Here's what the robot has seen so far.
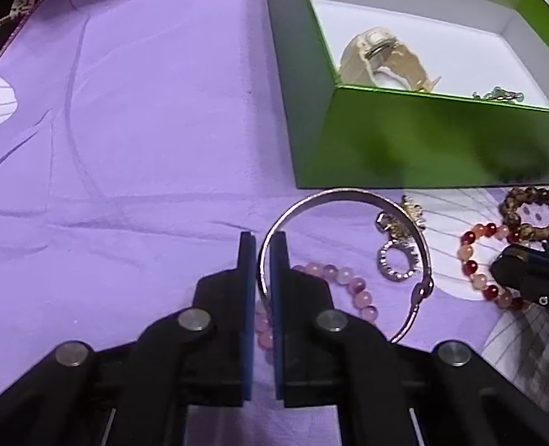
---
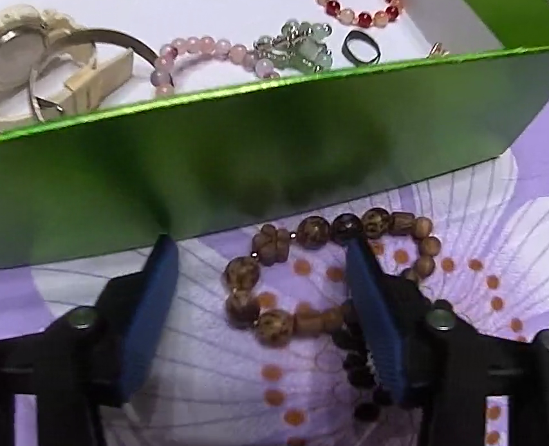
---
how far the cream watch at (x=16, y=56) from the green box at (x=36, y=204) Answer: 3.8 inches
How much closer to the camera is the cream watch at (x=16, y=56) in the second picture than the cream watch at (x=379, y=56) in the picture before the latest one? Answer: 4.2 inches
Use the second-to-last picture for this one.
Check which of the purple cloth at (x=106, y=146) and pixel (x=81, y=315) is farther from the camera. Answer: The purple cloth at (x=106, y=146)
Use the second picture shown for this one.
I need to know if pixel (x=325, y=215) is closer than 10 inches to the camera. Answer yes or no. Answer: Yes
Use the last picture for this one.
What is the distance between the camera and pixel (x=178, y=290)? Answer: 5.1 inches
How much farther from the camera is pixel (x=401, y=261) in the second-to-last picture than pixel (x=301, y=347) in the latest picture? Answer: 2.8 inches
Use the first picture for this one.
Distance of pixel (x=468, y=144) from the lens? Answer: 7.4 inches
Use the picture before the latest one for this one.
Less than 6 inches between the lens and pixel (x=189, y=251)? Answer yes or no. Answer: No
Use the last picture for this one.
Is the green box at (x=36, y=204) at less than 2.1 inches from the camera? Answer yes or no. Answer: No
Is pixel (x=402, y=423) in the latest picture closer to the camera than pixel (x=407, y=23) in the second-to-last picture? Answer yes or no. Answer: Yes
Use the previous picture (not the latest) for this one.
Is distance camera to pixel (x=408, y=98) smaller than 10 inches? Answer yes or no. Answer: Yes
